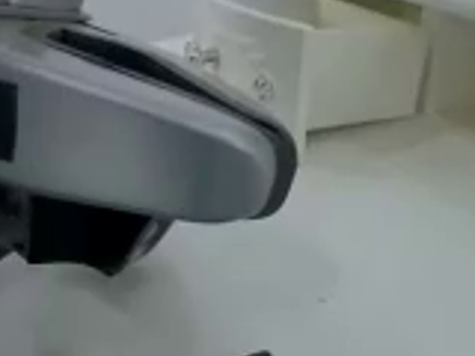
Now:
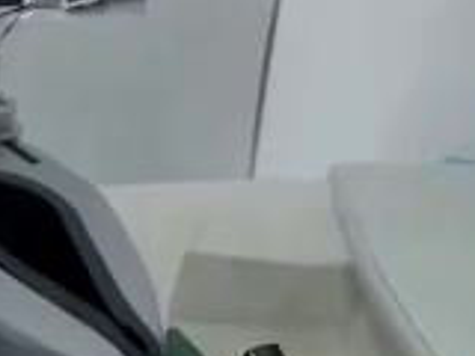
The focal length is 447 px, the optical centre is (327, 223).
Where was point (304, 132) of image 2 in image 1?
hidden
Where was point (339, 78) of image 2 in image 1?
out of view
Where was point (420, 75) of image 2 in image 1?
out of view
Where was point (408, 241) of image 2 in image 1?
out of view
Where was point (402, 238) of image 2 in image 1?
out of view
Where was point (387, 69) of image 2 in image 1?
out of view
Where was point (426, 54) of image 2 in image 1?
out of view
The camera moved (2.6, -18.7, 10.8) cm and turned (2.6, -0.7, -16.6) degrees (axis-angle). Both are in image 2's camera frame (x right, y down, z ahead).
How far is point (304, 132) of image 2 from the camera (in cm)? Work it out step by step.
Same point in image 1: hidden, so can't triangulate
Depth ≈ 74.2 cm
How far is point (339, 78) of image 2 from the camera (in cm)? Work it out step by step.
Same point in image 1: out of view, so can't triangulate
Depth ≈ 60.5 cm
